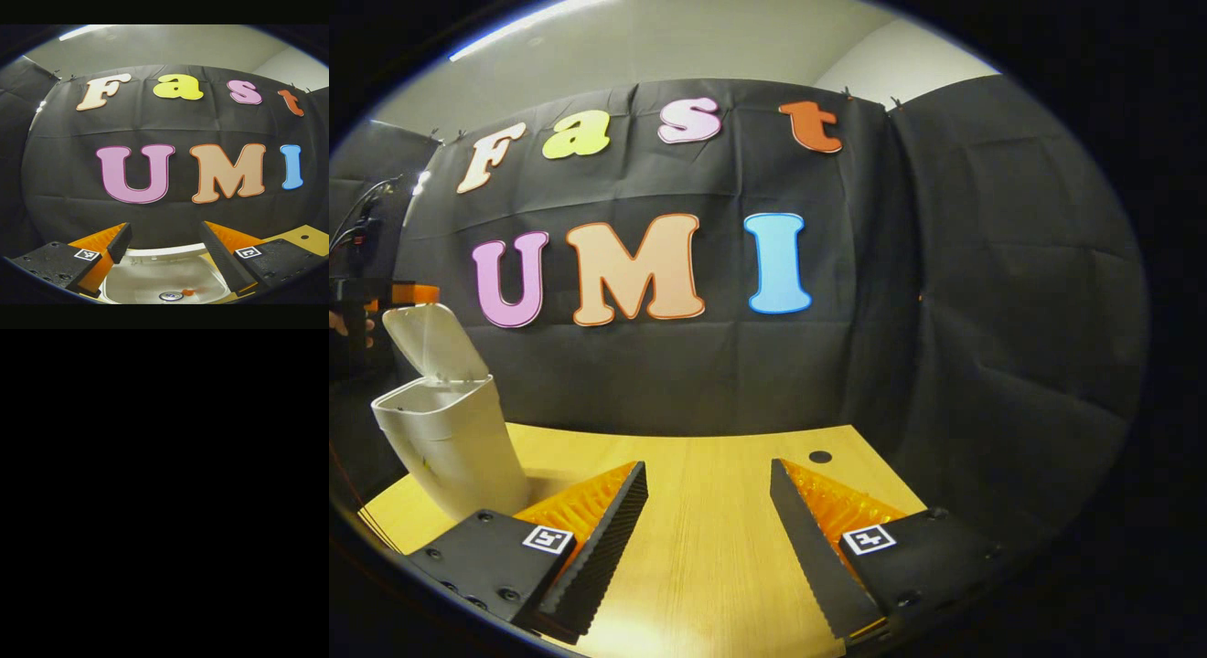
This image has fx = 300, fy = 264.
The distance from the camera to the wooden table located at <698, 548> comes out to 33.9 centimetres.
Relative to the camera, pixel <882, 450> sits at a depth of 90.6 centimetres.
The z-distance from the camera to pixel <839, 188> is 79.1 centimetres.
